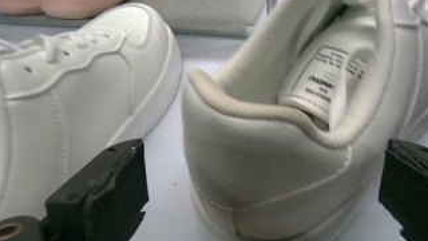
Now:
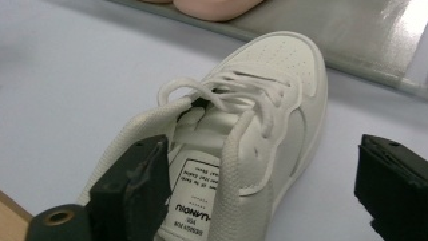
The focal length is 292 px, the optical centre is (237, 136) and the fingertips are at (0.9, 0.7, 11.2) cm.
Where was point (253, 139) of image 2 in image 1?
[30, 62]
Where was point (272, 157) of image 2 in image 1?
[56, 76]
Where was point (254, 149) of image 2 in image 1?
[25, 66]
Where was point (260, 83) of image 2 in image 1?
[69, 34]
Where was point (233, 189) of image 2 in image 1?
out of view
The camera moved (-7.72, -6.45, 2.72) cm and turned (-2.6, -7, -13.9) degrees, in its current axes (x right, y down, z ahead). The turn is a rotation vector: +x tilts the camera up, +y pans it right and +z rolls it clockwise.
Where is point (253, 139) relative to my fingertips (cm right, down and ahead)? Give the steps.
Match in image 1: (30, 62)
Lens distortion: small
Corrected for the turn = (30, 62) rotated by (2.6, 7, 13.9) degrees = (100, 12)
Shift in x = 100 − 253 = -153 px
Pixels from centre = 100 − 237 = -137 px
Depth = (focal length × move right − pixels from centre × move ahead) ÷ shift = (292 × (-7.72) − (-137) × 2.72) ÷ (-153) = (-2254.24 − (-372.64)) ÷ (-153) = -1881.6 ÷ (-153) = 12.3 cm
Right of the camera = (x − centre x) × depth ÷ focal length = (253 − 237) × 12.3 ÷ 292 = 0.7 cm
Down from the camera = (y − centre y) × depth ÷ focal length = (139 − 136) × 12.3 ÷ 292 = 0.1 cm
From the fingertips = (right, down, depth) − fingertips = (0.7, 0.1, 12.3) − (0.9, 0.7, 11.2) = (-0.2, -0.6, 1.1) cm
Between the fingers? maybe
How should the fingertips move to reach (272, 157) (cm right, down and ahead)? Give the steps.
Match in image 1: (56, 76)
Lens distortion: small
Corrected for the turn = (56, 76) rotated by (2.6, 7, 13.9) degrees = (120, 31)
Shift in x = 120 − 272 = -152 px
Pixels from centre = 120 − 237 = -117 px
Depth = (focal length × move right − pixels from centre × move ahead) ÷ shift = (292 × (-7.72) − (-117) × 2.72) ÷ (-152) = (-2254.24 − (-318.24)) ÷ (-152) = -1936 ÷ (-152) = 12.7 cm
Right of the camera = (x − centre x) × depth ÷ focal length = (272 − 237) × 12.7 ÷ 292 = 1.5 cm
Down from the camera = (y − centre y) × depth ÷ focal length = (157 − 136) × 12.7 ÷ 292 = 0.9 cm
From the fingertips = (right, down, depth) − fingertips = (1.5, 0.9, 12.7) − (0.9, 0.7, 11.2) = (0.6, 0.2, 1.5) cm
Between the fingers? maybe
